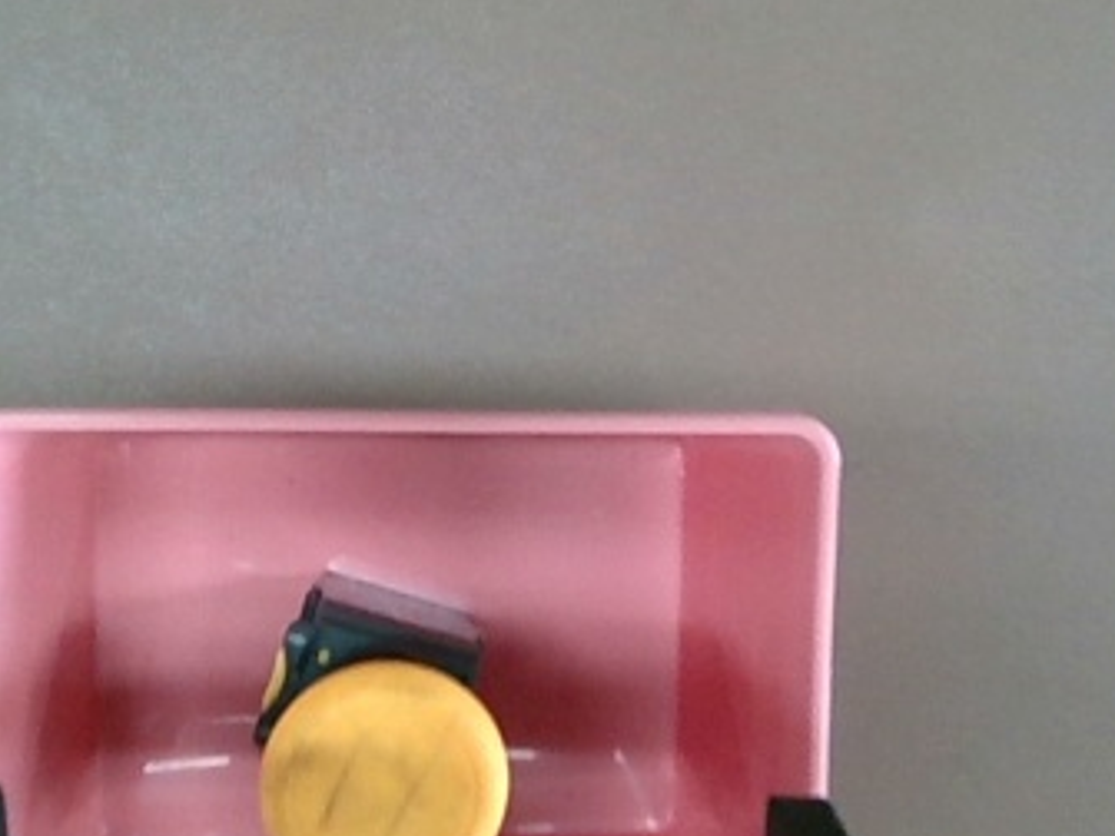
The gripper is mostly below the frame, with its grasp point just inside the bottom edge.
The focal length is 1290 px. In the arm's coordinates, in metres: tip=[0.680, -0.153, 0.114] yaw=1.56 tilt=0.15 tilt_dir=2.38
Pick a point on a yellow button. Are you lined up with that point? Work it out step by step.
Yellow button: at (383, 767)
Spot straight below the gripper: (389, 748)
Gap right in the image ≈ -0.001 m
Gap up in the image ≈ -0.003 m
Image right, in the arm's axes = (cos(yaw), sin(yaw)) = (cos(1.56), sin(1.56)) = (0.011, 1.000)
Image up, in the arm's axes = (-sin(yaw), cos(yaw)) = (-1.000, 0.011)
Move = gap right × image right + gap up × image up = -0.001 × (0.011, 1.000) + (-0.003) × (-1.000, 0.011) = (0.003, -0.001) m
New position = tip + move = (0.680, -0.153) + (0.003, -0.001) = (0.683, -0.154) m
Length of the move = √(0.003² + (-0.001)²) = 0.003 m
Lined up (within 0.02 m)? 0.003 < 0.02, so yes
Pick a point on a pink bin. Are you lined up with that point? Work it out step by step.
Pink bin: at (642, 562)
Spot straight below the gripper: (389, 748)
Gap right in the image ≈ 0.059 m
Gap up in the image ≈ 0.014 m
Image right, in the arm's axes = (cos(yaw), sin(yaw)) = (cos(1.56), sin(1.56)) = (0.011, 1.000)
Image up, in the arm's axes = (-sin(yaw), cos(yaw)) = (-1.000, 0.011)
Move = gap right × image right + gap up × image up = 0.059 × (0.011, 1.000) + 0.014 × (-1.000, 0.011) = (-0.013, 0.059) m
New position = tip + move = (0.680, -0.153) + (-0.013, 0.059) = (0.667, -0.094) m
Length of the move = √((-0.013)² + 0.059²) = 0.060 m
Lined up (within 0.02 m)? 0.060 ≥ 0.02, so no
